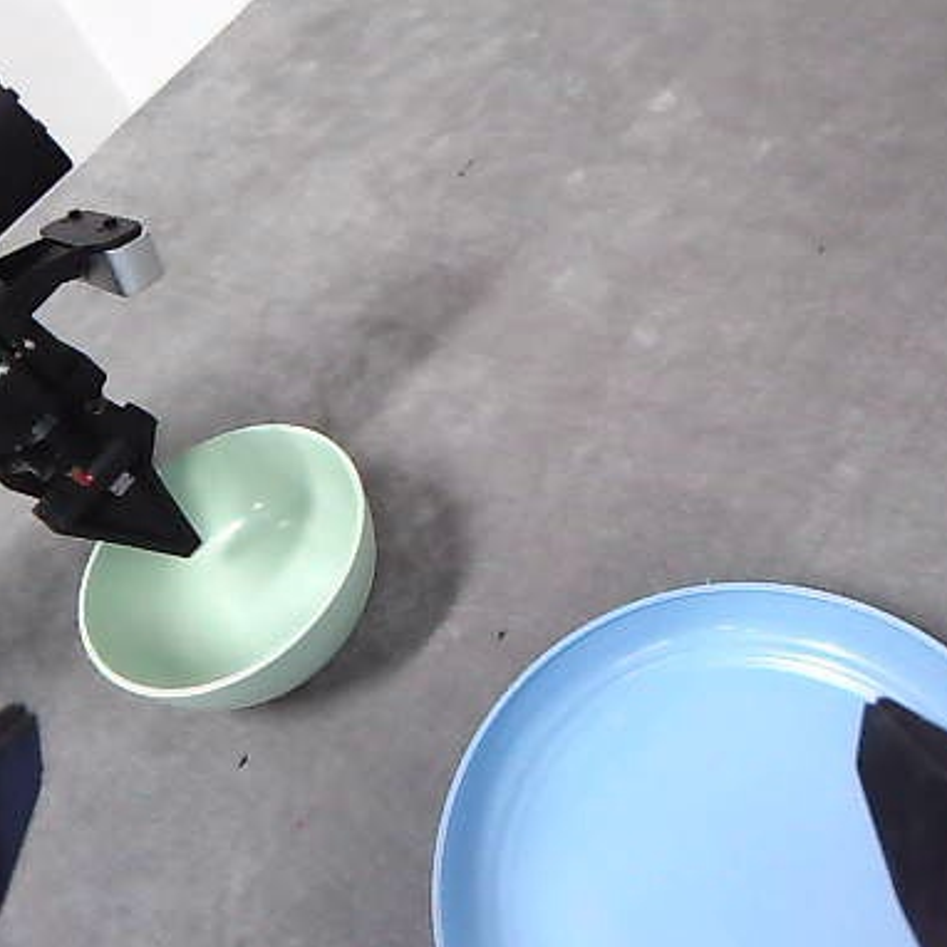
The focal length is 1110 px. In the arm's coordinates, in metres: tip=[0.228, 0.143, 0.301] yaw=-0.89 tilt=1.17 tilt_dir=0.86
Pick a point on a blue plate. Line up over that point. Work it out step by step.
Blue plate: pixel (663, 888)
Going straight down, the gripper lands: below the picture
Error right in the picture ≈ -0.032 m
Error up in the picture ≈ 0.095 m
Picture right, in the arm's axes = (cos(yaw), sin(yaw)) = (cos(-0.89), sin(-0.89)) = (0.629, -0.777)
Picture up, in the arm's axes = (-sin(yaw), cos(yaw)) = (0.777, 0.629)
Move = error right × picture right + error up × picture up = -0.032 × (0.629, -0.777) + 0.095 × (0.777, 0.629) = (0.054, 0.085) m
Target = tip + move = (0.228, 0.143) + (0.054, 0.085) = (0.282, 0.228) m
Distance to move = √(0.054² + 0.085²) = 0.101 m
Lined up to begin with (within 0.02 m)? 0.101 ≥ 0.02, so no
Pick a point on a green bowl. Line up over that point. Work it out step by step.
Green bowl: pixel (221, 628)
Going straight down, the gripper lands: below the picture
Error right in the picture ≈ -0.220 m
Error up in the picture ≈ 0.242 m
Picture right, in the arm's axes = (cos(yaw), sin(yaw)) = (cos(-0.89), sin(-0.89)) = (0.629, -0.777)
Picture up, in the arm's axes = (-sin(yaw), cos(yaw)) = (0.777, 0.629)
Move = error right × picture right + error up × picture up = -0.220 × (0.629, -0.777) + 0.242 × (0.777, 0.629) = (0.050, 0.323) m
Target = tip + move = (0.228, 0.143) + (0.050, 0.323) = (0.278, 0.466) m
Distance to move = √(0.050² + 0.323²) = 0.327 m
Lined up to begin with (within 0.02 m)? 0.327 ≥ 0.02, so no
